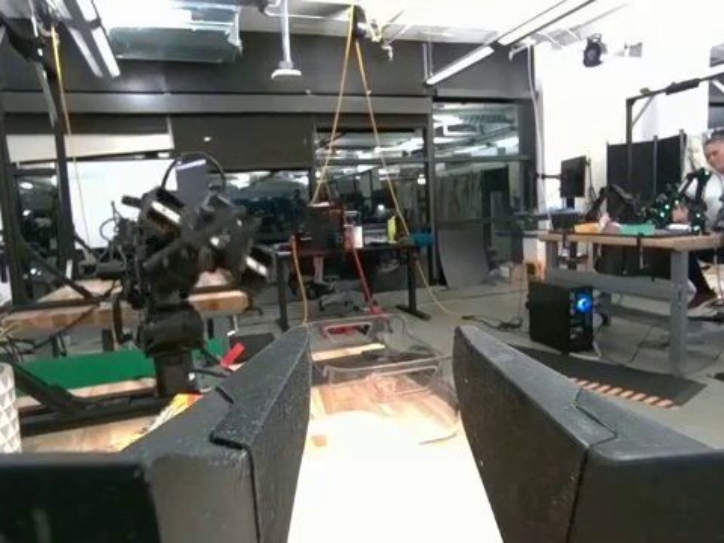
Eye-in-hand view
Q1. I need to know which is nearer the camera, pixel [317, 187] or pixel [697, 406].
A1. pixel [697, 406]

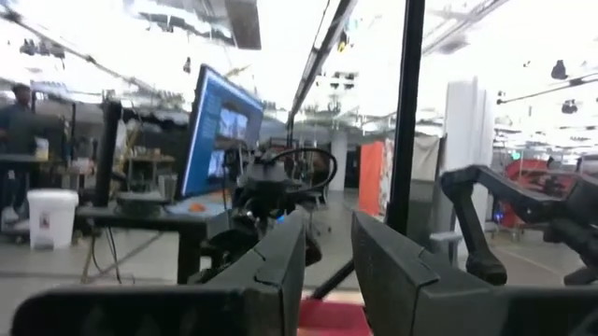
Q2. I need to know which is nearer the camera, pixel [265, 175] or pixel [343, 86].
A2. pixel [265, 175]

